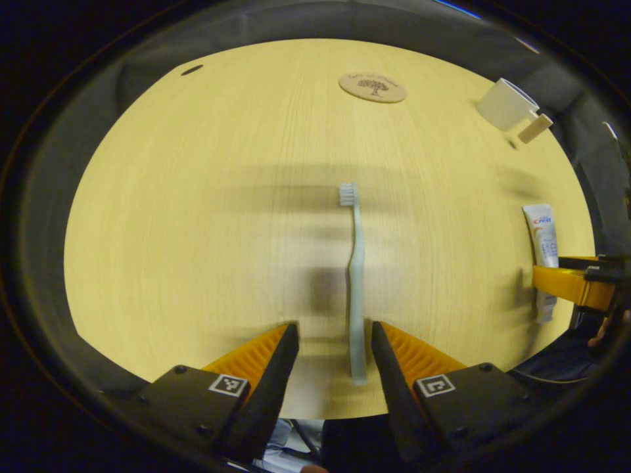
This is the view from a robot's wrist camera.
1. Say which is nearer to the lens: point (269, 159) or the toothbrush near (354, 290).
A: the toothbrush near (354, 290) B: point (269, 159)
A: the toothbrush near (354, 290)
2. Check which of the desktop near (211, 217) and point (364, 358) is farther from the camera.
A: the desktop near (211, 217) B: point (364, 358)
A: the desktop near (211, 217)
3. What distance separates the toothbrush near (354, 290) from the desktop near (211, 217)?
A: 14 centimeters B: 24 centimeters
A: 14 centimeters
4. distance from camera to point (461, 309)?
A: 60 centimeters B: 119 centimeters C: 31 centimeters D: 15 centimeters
D: 15 centimeters
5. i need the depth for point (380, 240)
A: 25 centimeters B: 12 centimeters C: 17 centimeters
C: 17 centimeters
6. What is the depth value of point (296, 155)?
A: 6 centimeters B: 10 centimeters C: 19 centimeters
C: 19 centimeters
